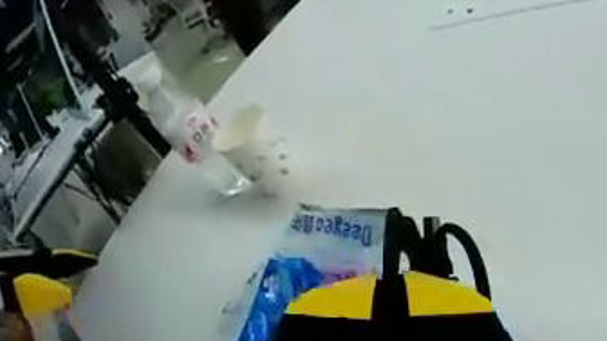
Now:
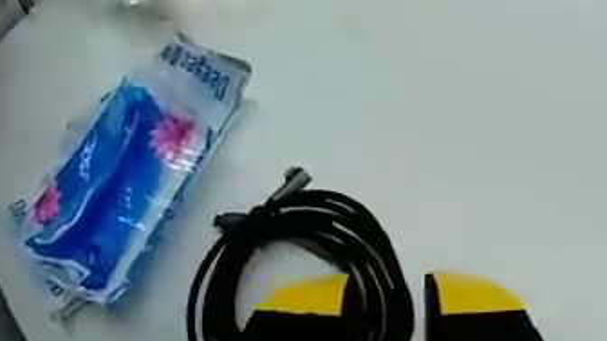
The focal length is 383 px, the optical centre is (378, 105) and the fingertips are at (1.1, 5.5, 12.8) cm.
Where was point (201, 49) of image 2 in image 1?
[331, 211]
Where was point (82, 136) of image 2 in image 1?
[244, 315]
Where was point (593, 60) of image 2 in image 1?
out of view
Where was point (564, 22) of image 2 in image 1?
out of view
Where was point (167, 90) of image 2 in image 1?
[320, 253]
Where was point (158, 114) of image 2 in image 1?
[318, 275]
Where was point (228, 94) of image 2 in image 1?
[375, 239]
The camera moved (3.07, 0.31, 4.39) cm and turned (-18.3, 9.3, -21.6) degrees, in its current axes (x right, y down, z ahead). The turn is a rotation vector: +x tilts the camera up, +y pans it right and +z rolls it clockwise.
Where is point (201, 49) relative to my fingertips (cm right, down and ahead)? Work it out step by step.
Same point in image 1: (331, 211)
Lens distortion: too large to triangulate
Depth by eye ≈ 25.1 cm
Right of the camera ≈ -12.7 cm
Down from the camera ≈ -4.0 cm
From the fingertips = (right, down, depth) − fingertips = (-12.7, -4.0, 25.1) − (1.1, 5.5, 12.8) = (-13.8, -9.5, 12.3) cm
Between the fingers? no
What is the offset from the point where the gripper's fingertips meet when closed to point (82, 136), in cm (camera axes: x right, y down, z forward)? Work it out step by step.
Same point in image 1: (244, 315)
Lens distortion: too large to triangulate
Depth by eye ≈ 22.2 cm
Right of the camera ≈ -22.2 cm
Down from the camera ≈ 2.3 cm
From the fingertips = (right, down, depth) − fingertips = (-22.2, 2.3, 22.2) − (1.1, 5.5, 12.8) = (-23.3, -3.2, 9.4) cm
Between the fingers? no
